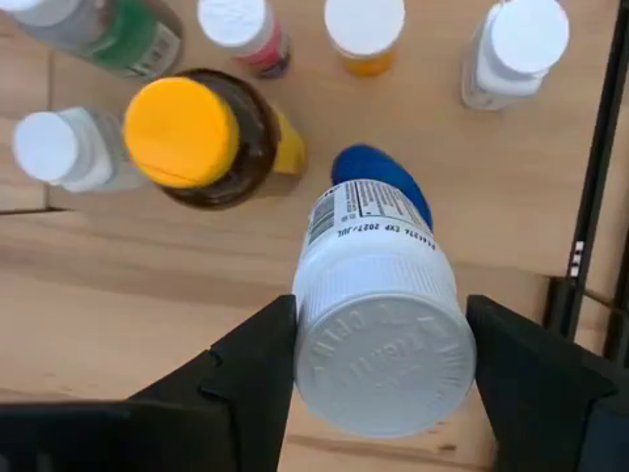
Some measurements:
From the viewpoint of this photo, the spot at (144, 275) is 396mm away.
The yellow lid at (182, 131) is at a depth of 188mm.
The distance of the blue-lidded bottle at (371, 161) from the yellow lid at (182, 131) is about 95mm.
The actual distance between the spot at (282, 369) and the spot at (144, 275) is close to 343mm.
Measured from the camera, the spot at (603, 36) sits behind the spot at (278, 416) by 190mm.
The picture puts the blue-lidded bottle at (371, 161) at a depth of 226mm.
